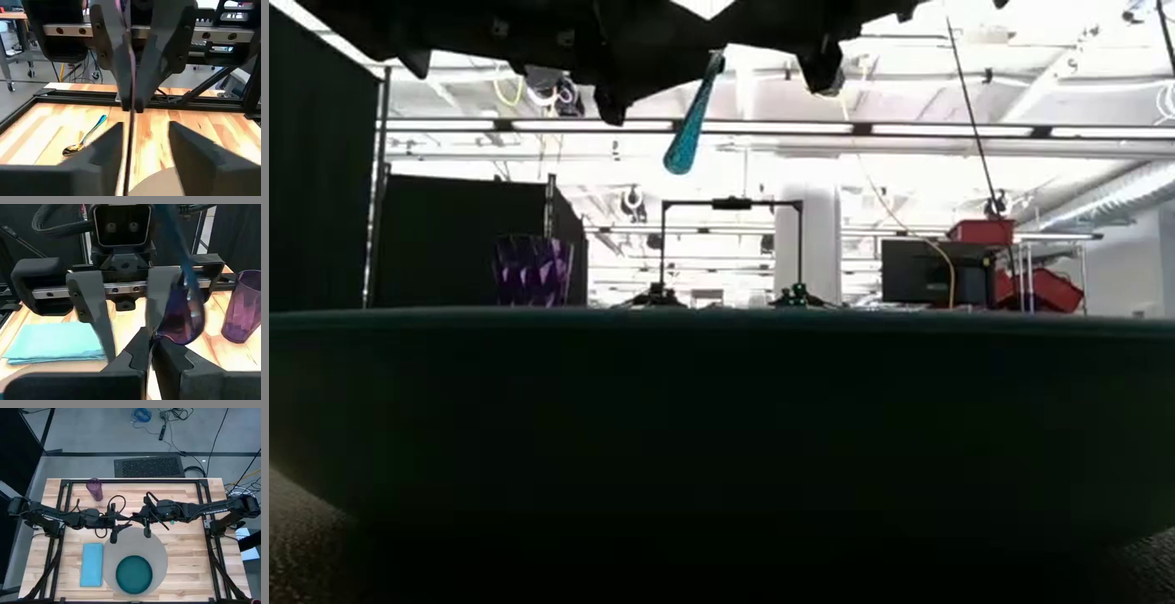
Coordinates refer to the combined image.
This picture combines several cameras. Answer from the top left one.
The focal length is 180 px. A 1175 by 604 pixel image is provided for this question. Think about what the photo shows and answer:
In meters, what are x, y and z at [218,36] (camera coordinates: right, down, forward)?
(0.071, -0.050, 0.140)

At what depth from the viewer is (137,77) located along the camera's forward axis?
9.5 cm

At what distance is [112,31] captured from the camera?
11.7cm

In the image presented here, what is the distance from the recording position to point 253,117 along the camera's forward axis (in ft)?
1.823

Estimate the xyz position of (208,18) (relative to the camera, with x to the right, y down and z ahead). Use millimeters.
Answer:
(63, -64, 142)

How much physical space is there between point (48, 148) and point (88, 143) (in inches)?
3.79

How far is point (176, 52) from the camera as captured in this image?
137mm

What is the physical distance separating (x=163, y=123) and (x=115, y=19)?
1.445ft

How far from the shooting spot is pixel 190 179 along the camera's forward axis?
0.250 ft

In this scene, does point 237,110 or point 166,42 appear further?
point 237,110

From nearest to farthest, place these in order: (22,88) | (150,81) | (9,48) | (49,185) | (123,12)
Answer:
(49,185), (150,81), (123,12), (22,88), (9,48)

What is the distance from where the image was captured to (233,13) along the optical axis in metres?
0.137

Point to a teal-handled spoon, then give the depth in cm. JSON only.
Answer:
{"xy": [84, 138], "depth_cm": 46.2}

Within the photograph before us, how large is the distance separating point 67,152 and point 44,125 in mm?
158

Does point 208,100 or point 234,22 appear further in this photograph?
point 208,100

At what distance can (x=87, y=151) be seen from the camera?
6.7 cm

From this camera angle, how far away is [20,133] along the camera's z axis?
0.479 metres
